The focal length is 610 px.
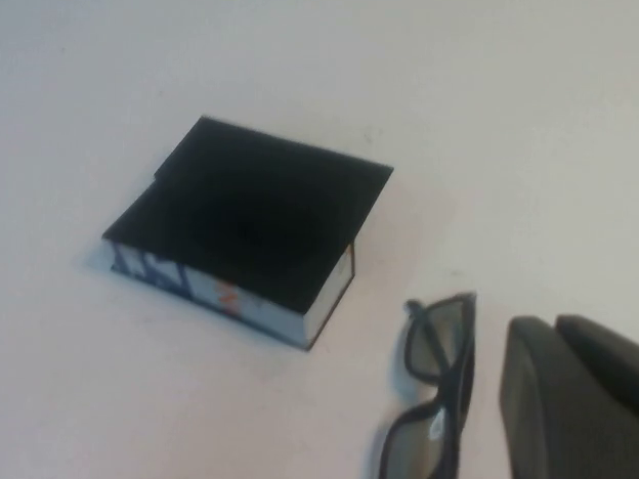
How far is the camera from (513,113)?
0.53 meters

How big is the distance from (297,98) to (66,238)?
0.24 meters

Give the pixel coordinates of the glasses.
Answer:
[442, 336]

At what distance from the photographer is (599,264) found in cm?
42.1

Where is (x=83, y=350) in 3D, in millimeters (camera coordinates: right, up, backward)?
(-157, -74, -409)

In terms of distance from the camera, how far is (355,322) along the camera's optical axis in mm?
406

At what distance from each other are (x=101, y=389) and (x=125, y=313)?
0.06 metres

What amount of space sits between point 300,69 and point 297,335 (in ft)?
1.02

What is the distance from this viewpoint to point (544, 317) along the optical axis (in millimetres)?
397

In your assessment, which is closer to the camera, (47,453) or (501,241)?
(47,453)

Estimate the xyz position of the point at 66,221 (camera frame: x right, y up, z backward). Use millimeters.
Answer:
(-201, 14, -489)

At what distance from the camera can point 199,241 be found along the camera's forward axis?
0.41 m

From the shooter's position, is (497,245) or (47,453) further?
(497,245)

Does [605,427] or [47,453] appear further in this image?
[47,453]

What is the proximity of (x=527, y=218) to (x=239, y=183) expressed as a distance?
0.21 metres

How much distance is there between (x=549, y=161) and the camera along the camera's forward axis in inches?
19.27

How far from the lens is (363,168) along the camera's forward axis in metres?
0.43

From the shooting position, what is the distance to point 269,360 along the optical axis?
0.39m
